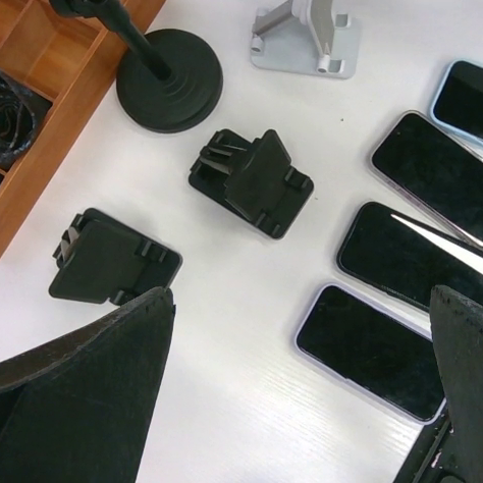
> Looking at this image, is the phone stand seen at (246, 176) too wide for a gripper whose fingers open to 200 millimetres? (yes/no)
No
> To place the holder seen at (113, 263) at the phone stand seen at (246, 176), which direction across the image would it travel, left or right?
Right
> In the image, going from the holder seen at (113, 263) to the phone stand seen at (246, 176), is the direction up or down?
Up
